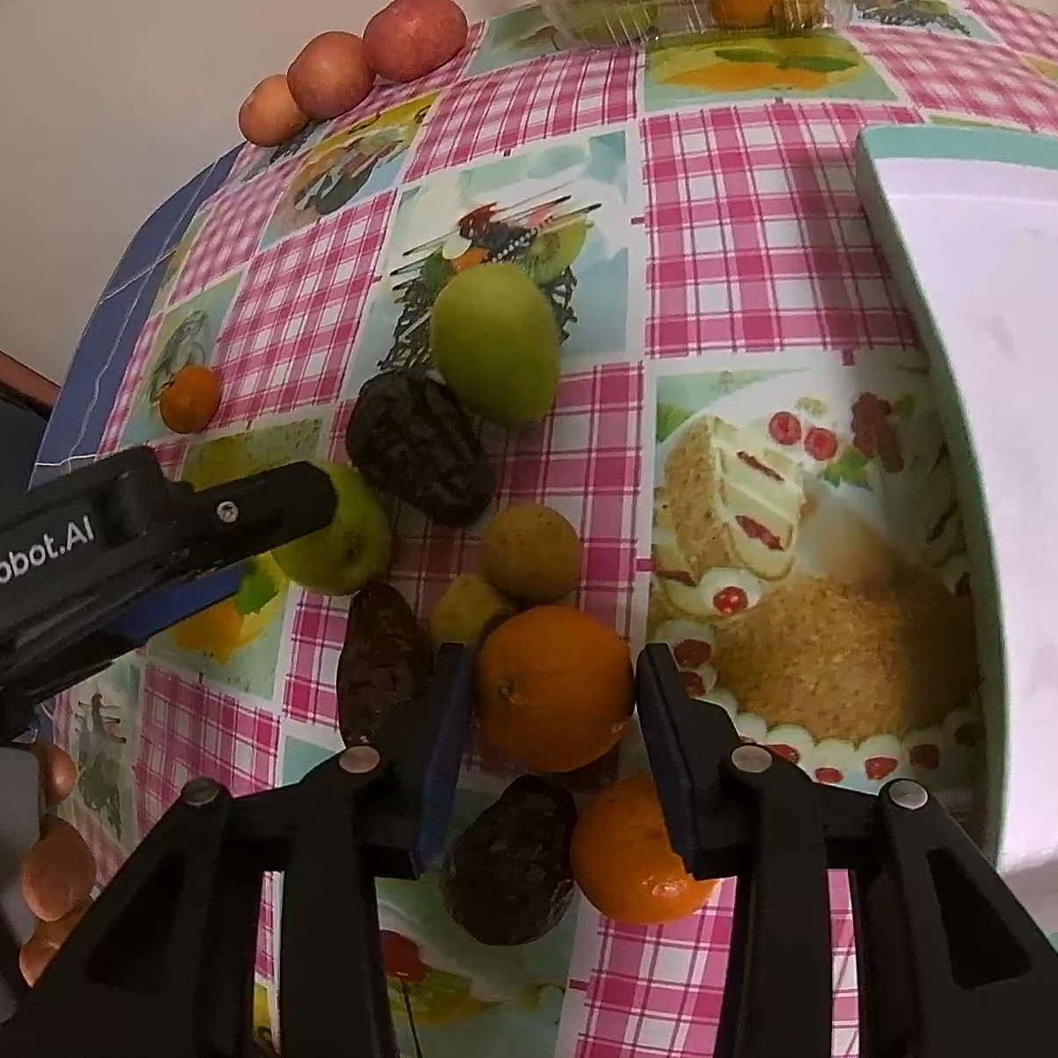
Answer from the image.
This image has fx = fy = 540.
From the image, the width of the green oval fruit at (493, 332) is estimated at 1.4 inches.
